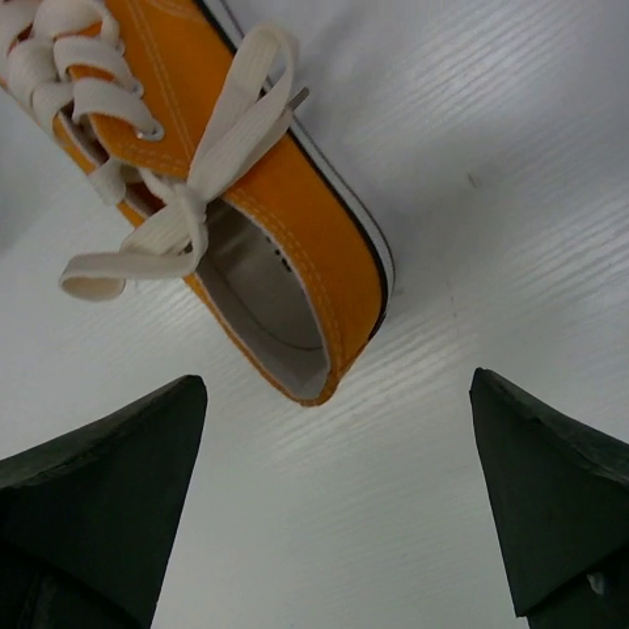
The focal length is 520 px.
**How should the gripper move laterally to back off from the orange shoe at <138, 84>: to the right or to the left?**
Right.

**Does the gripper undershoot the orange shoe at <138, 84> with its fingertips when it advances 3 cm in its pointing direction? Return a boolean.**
True

